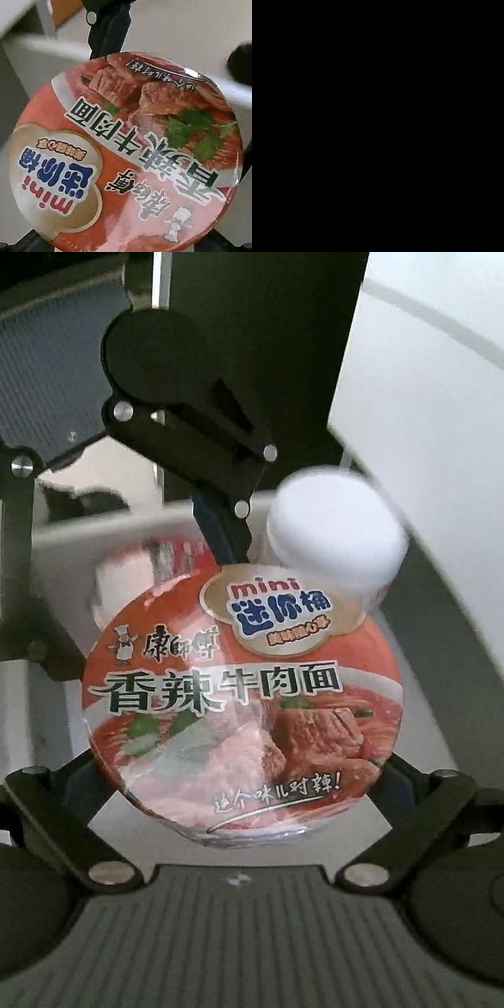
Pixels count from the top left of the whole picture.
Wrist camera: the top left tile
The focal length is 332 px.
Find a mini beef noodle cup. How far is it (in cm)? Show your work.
Location: (126, 159)
Opposite edges: (11, 189), (239, 129)
Size in the image = √((239 - 11)² + (189 - 129)²) = 236 px
Actual size ≈ 10.0 cm
Distance = focal length × actual size / size in the image = 332 × 10.0 / 236 = 14.1 cm
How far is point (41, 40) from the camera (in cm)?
34.5
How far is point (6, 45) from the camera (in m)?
0.344
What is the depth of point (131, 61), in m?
0.152
